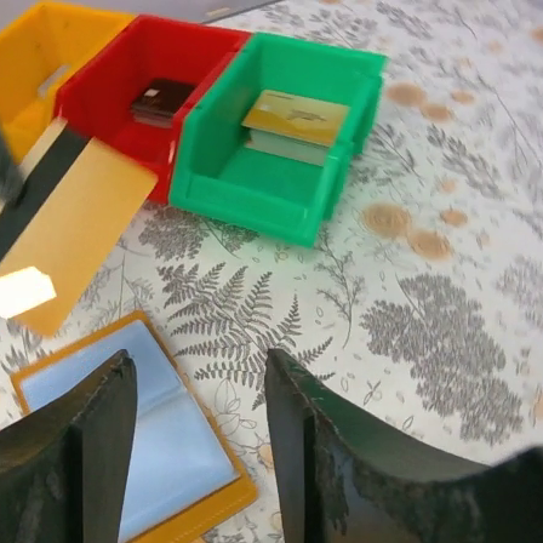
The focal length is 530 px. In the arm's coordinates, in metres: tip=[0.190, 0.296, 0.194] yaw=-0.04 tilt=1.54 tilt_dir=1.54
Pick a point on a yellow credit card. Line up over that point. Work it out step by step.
Yellow credit card: pixel (292, 115)
Going straight down, the gripper lands at: (232, 531)
Error right in the picture ≈ 0.066 m
Error up in the picture ≈ 0.339 m
Picture right, in the arm's axes = (cos(yaw), sin(yaw)) = (cos(-0.04), sin(-0.04)) = (0.999, -0.040)
Picture up, in the arm's axes = (-sin(yaw), cos(yaw)) = (0.040, 0.999)
Move = error right * picture right + error up * picture up = 0.066 * (0.999, -0.040) + 0.339 * (0.040, 0.999) = (0.079, 0.336) m
Goal = tip + move = (0.190, 0.296) + (0.079, 0.336) = (0.269, 0.632) m
Length of the move = sqrt(0.079^2 + 0.336^2) = 0.345 m
Already lined up (within 0.02 m)? 0.345 >= 0.02, so no
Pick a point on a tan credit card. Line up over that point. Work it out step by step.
Tan credit card: pixel (28, 255)
Going straight down, the gripper lands at: (232, 531)
Error right in the picture ≈ -0.072 m
Error up in the picture ≈ 0.066 m
Picture right, in the arm's axes = (cos(yaw), sin(yaw)) = (cos(-0.04), sin(-0.04)) = (0.999, -0.040)
Picture up, in the arm's axes = (-sin(yaw), cos(yaw)) = (0.040, 0.999)
Move = error right * picture right + error up * picture up = -0.072 * (0.999, -0.040) + 0.066 * (0.040, 0.999) = (-0.069, 0.069) m
Goal = tip + move = (0.190, 0.296) + (-0.069, 0.069) = (0.121, 0.365) m
Length of the move = sqrt((-0.069)^2 + 0.069^2) = 0.098 m
Already lined up (within 0.02 m)? 0.098 >= 0.02, so no
